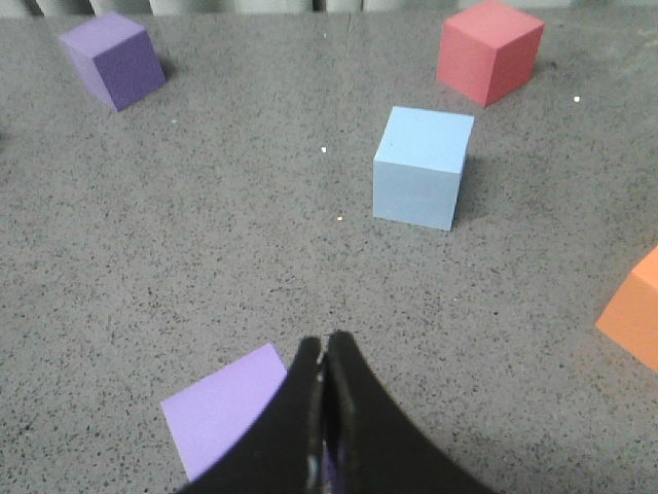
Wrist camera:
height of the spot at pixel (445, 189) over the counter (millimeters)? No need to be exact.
44
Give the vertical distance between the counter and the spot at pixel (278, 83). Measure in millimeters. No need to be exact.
0
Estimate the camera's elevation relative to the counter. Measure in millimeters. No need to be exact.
302
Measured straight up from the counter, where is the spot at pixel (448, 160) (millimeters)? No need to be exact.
59
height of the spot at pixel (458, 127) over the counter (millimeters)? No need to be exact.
59
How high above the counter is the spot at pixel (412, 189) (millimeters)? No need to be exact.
38
